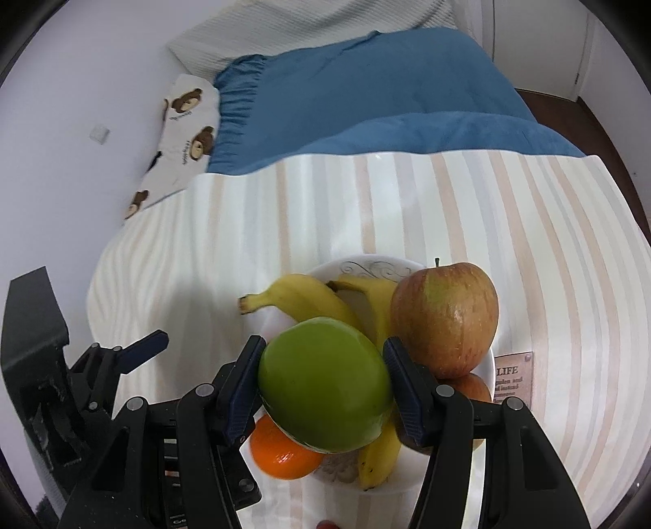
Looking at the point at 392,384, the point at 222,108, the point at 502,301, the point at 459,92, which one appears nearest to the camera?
the point at 392,384

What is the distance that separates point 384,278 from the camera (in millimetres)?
187

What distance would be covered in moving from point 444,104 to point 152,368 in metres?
0.883

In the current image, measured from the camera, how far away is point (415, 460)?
5.79 inches

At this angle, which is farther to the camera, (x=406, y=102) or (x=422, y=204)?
(x=406, y=102)

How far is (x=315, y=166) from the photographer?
22.0 centimetres

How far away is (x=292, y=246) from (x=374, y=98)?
0.696 metres

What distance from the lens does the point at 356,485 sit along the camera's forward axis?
162 mm

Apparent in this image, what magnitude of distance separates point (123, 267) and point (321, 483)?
1.201 feet

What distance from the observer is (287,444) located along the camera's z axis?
0.147 meters

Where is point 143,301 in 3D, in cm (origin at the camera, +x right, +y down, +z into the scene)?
(-22.5, 3.4, 25.0)

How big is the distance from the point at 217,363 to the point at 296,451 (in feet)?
0.371

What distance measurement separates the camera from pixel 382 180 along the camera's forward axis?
21.1 centimetres

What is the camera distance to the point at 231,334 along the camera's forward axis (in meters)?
0.217

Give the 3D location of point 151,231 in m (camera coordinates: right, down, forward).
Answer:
(-0.239, -0.059, 0.282)

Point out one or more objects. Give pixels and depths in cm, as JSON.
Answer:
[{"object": "striped tabletop", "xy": [529, 244], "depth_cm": 15.7}, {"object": "plate", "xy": [486, 364], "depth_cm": 14.2}]

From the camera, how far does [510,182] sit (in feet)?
0.572

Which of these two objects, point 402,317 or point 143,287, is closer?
point 402,317
